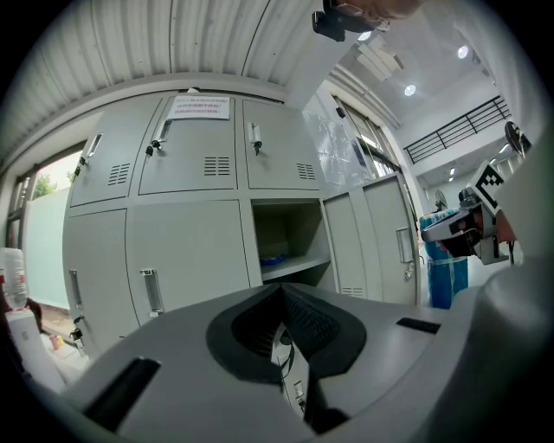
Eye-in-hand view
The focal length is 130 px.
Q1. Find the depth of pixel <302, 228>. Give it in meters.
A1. It's about 0.615 m away.

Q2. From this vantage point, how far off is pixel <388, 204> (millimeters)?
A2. 297 mm or so.

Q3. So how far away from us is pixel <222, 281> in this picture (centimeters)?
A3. Depth: 26.3 cm.

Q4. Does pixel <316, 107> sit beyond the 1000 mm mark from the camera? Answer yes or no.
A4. Yes.

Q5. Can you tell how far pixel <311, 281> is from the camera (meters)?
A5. 0.577 m.

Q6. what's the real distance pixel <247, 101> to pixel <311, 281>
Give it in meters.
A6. My estimate is 0.837 m.

